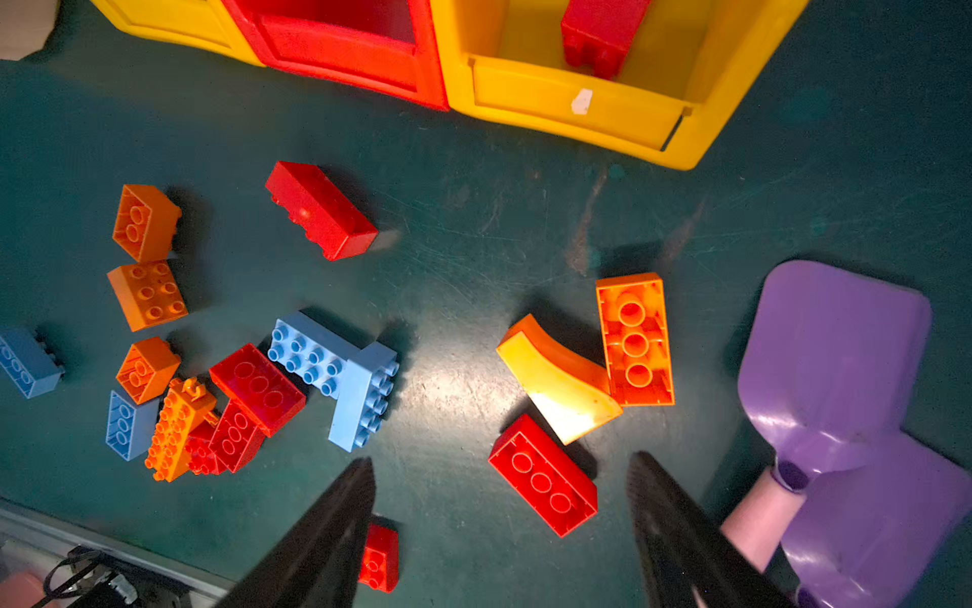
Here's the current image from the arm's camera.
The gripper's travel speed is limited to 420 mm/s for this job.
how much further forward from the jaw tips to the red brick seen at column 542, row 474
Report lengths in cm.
7.6 centimetres
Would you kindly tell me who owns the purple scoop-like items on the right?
I'm sorry, but I can't tell who owns them from a photo.
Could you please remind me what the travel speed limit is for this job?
The travel speed limit is 420 mm/s.
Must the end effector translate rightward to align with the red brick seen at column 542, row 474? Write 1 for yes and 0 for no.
1
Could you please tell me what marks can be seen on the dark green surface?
Scratches and scuff marks
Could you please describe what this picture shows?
Red, orange and blue toy bricks are scattered on a dark green surface, with yellow and red bins at the top, purple scoop-like items on the right and dark gripper fingers at the bottom.
